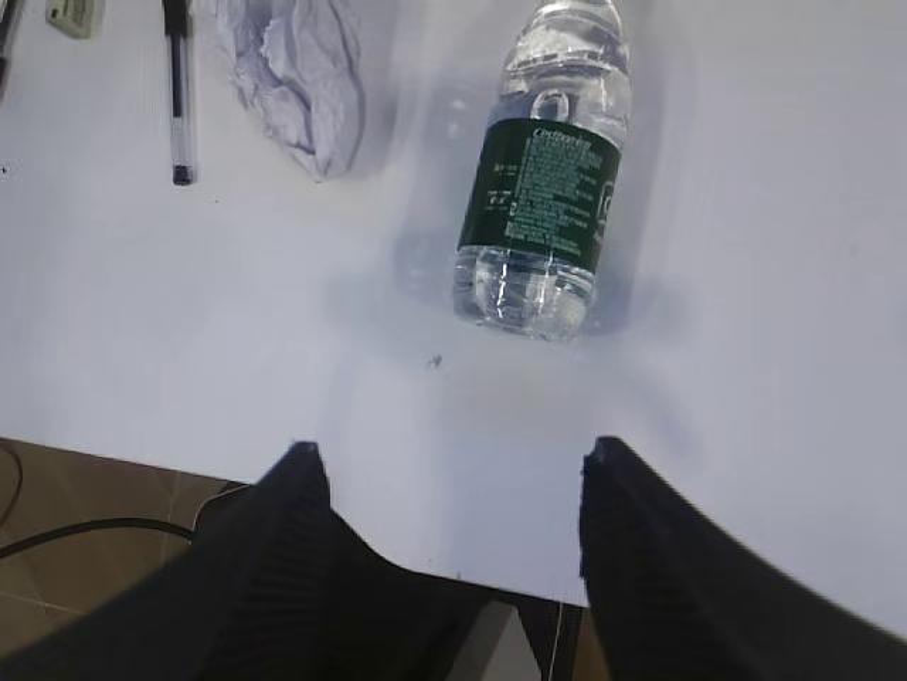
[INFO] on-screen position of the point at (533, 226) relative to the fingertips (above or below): Above.
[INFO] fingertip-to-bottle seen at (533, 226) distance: 17 cm.
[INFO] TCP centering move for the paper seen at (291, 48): 7 cm left, 5 cm up.
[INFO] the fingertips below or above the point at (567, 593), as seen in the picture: Above.
